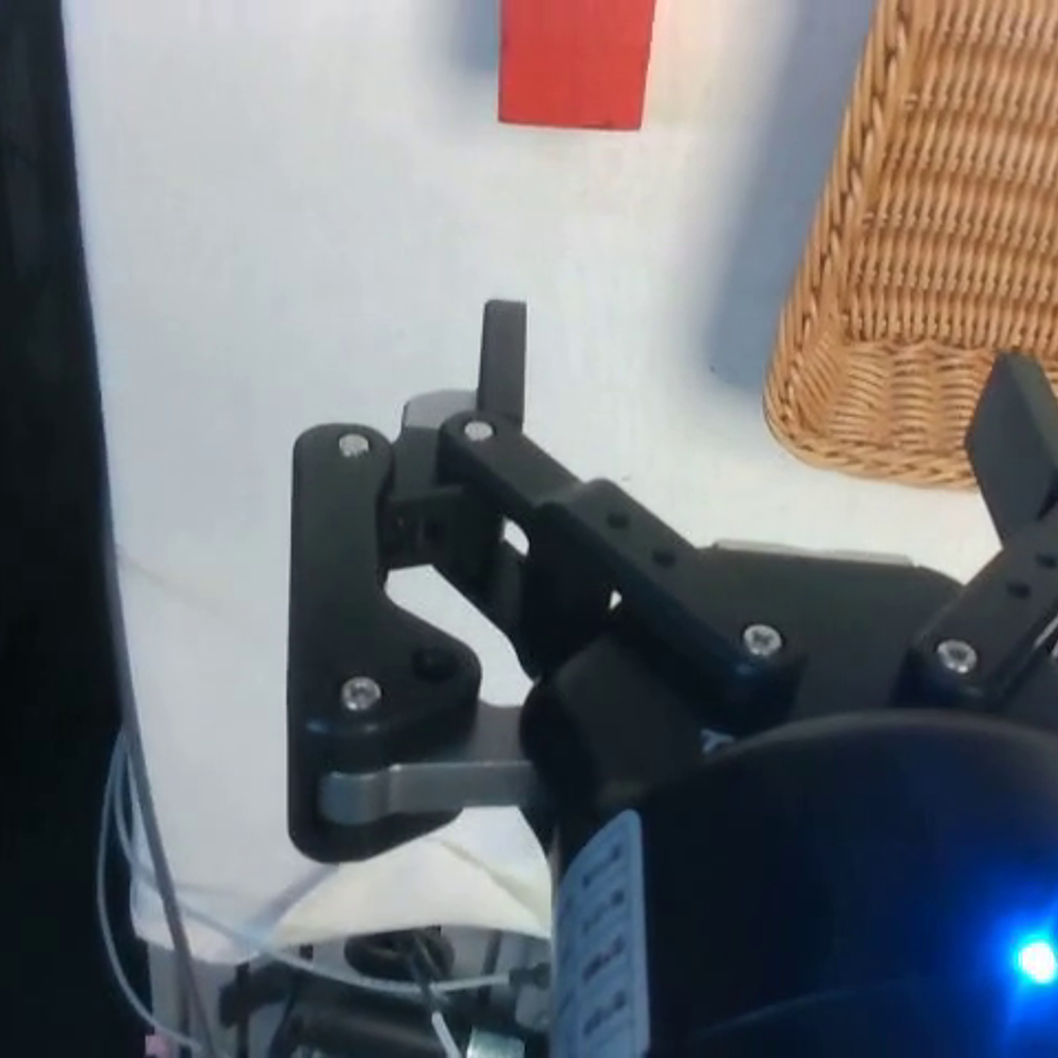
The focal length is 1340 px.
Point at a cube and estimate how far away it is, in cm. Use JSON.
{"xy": [576, 62], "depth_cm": 44.3}
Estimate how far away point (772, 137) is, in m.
0.513
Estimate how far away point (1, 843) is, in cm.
109.0
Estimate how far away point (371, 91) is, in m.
0.502
